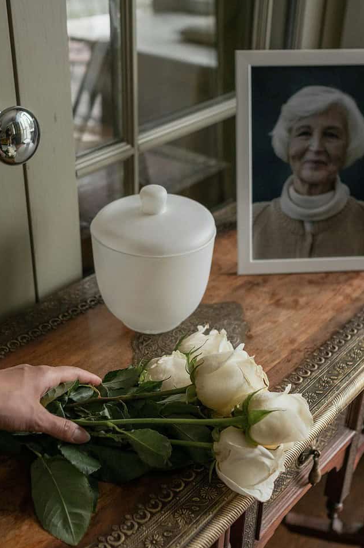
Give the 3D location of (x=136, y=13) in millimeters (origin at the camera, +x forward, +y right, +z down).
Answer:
(1013, -70, -397)

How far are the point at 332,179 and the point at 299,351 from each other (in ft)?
1.04

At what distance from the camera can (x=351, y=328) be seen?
0.96 m

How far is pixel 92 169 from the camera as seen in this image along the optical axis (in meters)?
1.00

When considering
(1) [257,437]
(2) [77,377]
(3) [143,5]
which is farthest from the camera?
(3) [143,5]

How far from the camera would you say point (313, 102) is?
1.04 metres

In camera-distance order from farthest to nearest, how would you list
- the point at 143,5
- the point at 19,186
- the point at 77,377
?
the point at 143,5
the point at 19,186
the point at 77,377

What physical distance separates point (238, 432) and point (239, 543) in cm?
24

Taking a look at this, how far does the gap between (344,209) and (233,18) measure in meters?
0.43

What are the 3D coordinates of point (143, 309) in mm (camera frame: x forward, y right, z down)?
(883, -51, 47)

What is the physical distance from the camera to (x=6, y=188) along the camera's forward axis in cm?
87

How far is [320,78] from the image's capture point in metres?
1.04

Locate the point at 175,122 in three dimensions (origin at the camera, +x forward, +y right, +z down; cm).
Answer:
(116, -1, -27)

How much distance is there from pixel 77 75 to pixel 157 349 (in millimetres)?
459

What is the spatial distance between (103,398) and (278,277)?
0.46 meters

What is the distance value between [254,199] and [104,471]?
1.78 feet

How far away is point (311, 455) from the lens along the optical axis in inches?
34.8

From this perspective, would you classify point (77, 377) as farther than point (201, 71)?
No

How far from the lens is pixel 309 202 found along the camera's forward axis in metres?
1.08

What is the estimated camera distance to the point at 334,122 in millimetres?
1051

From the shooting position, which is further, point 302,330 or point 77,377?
point 302,330

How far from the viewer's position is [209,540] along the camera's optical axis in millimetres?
645
